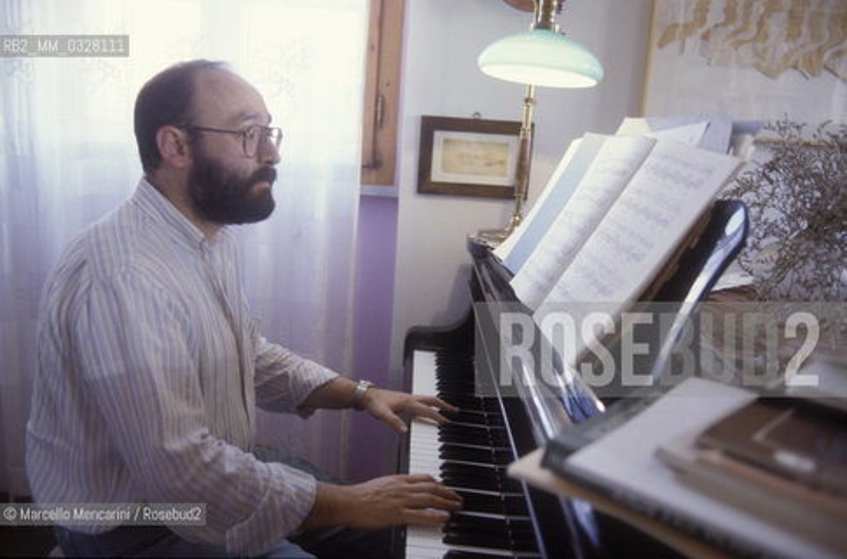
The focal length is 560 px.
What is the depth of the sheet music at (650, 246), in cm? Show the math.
Edge pixels: (681, 142), (548, 330)
Actual size ≈ 32.7 cm
Apparent size = sqrt((681 - 548)^2 + (330 - 142)^2) = 230 px
Depth = focal length * actual size / apparent size = 560 * 32.7 / 230 = 79.6 cm
